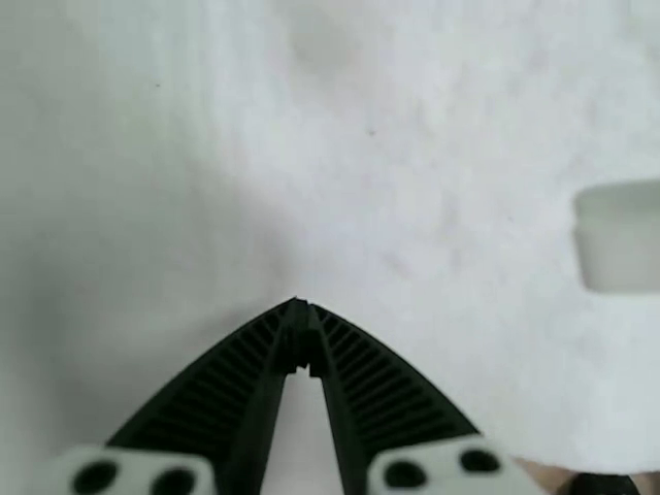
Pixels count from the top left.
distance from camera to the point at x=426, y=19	111 mm
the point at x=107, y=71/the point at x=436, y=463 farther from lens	The point at x=107, y=71
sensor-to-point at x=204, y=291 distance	139 mm
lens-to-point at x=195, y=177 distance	127 mm
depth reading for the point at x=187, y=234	133 mm
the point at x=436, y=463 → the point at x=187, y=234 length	91 mm
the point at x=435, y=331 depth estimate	140 mm
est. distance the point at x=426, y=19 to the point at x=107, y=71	80 mm
